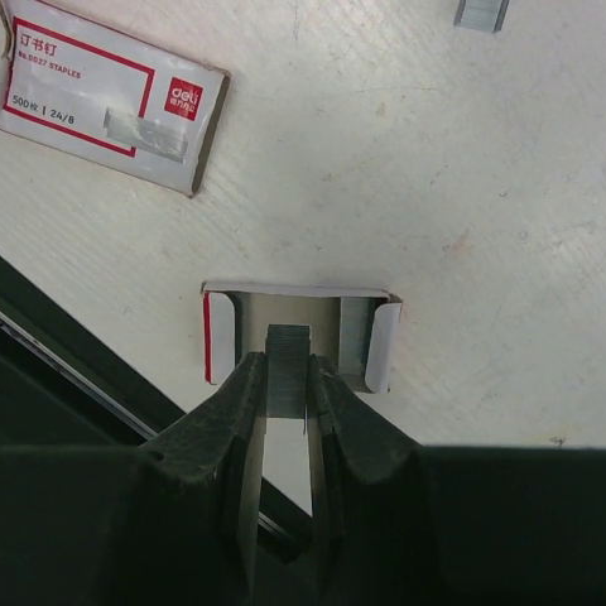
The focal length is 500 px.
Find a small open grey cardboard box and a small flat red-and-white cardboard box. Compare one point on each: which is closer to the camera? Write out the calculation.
Small open grey cardboard box: at (322, 311), depth ≈ 18.4 cm
Small flat red-and-white cardboard box: at (111, 95), depth ≈ 14.7 cm
Compare the depths: 14.7 < 18.4
Answer: small flat red-and-white cardboard box
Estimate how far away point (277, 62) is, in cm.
15.3
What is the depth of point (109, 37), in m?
0.14
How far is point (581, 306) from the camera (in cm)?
18.4
